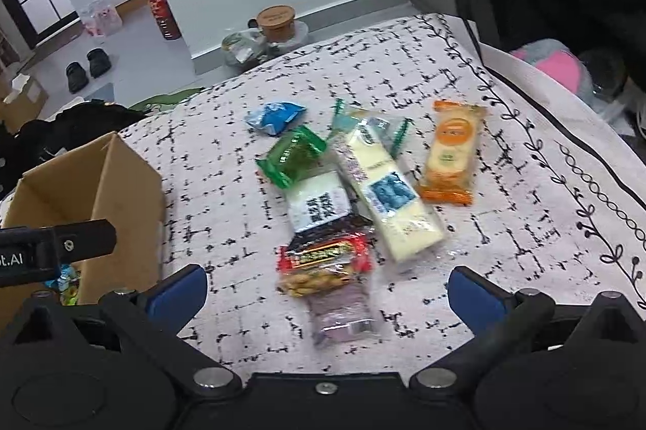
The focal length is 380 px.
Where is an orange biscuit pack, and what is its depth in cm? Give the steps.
Pixel: (453, 152)
Edge pixels: (429, 150), (476, 157)
Size in the image = √((476 - 429)² + (157 - 150)²) = 48 px
Physical size ≈ 4.0 cm
Depth = focal length × physical size / size in the image = 380 × 4.0 / 48 = 31.7 cm
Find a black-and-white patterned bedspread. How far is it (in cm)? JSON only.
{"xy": [519, 238], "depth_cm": 26.3}
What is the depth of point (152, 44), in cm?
172.2
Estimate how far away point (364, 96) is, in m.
0.41
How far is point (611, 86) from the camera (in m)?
0.35
